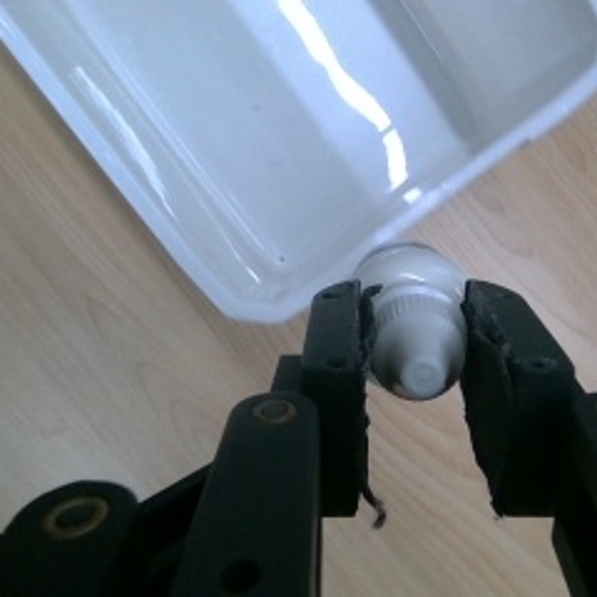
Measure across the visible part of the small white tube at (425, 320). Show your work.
True size ≈ 1.7 cm
Opposite edges: (374, 320), (463, 320)
Size in pixels = 463 - 374 = 89 px
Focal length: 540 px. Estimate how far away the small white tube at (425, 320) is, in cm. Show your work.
Distance = focal length × true size / size in pixels = 540 × 1.7 / 89 = 10.3 cm
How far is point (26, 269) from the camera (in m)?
0.30
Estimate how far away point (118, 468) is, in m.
0.32
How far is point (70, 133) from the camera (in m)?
0.30
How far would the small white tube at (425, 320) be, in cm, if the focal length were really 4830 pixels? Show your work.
Distance = focal length × true size / size in pixels = 4830 × 1.7 / 89 = 92.3 cm
